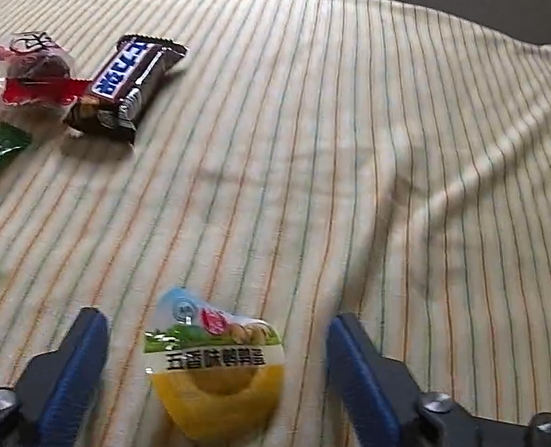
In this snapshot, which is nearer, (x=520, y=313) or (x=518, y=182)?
(x=520, y=313)

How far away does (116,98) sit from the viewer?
0.170 m

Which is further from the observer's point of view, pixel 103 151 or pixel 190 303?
pixel 103 151

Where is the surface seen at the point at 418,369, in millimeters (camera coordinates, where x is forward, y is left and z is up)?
(129, -49, -49)

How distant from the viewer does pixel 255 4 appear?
26.8 cm

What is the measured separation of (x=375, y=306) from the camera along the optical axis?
0.141 m

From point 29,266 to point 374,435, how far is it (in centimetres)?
13.0

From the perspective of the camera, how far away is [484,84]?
0.769 feet

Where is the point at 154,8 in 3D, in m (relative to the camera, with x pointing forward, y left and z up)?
(0.262, 0.082, 0.155)

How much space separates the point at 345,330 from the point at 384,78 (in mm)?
165

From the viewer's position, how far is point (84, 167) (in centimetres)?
16.9

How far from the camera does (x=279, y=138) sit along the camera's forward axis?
0.609 ft

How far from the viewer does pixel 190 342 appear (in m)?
0.109

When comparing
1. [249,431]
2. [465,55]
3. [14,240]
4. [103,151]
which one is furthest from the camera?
[465,55]

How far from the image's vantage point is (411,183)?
0.176 meters

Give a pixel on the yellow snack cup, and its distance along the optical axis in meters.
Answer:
[215, 375], 0.108 meters

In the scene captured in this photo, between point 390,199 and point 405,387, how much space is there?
0.095m

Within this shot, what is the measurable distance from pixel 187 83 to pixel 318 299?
5.30 inches
